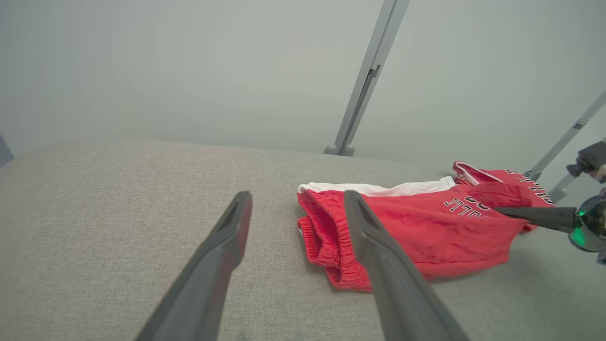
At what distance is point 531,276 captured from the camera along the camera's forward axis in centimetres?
32.1

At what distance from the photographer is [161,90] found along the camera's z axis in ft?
1.892

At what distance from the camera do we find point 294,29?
55.3 centimetres

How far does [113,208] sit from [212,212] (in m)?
0.110

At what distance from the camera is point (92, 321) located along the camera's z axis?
0.174 meters

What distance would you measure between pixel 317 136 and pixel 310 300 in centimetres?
59.4

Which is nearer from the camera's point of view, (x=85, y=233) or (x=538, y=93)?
(x=85, y=233)

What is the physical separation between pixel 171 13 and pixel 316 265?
59.6 cm

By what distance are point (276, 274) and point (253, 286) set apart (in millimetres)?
26

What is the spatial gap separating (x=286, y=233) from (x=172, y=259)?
0.400ft

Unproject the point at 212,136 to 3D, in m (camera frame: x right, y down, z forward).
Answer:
(-0.268, -0.136, 0.681)

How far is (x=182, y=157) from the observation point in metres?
0.367

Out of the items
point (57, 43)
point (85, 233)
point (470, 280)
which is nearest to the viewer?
point (85, 233)

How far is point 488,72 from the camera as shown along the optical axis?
2.369 ft

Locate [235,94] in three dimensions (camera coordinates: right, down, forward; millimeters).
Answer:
(-182, -236, 620)

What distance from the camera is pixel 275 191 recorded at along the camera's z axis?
1.101ft

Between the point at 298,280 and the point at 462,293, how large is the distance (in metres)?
0.200

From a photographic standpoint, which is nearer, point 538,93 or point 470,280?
point 470,280

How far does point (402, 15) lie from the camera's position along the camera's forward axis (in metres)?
0.581

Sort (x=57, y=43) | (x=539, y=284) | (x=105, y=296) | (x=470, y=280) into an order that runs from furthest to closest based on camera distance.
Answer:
1. (x=57, y=43)
2. (x=539, y=284)
3. (x=470, y=280)
4. (x=105, y=296)

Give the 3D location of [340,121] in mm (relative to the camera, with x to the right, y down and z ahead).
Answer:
(119, -194, 739)

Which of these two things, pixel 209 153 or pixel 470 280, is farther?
pixel 209 153

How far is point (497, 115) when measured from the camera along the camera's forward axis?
2.755ft
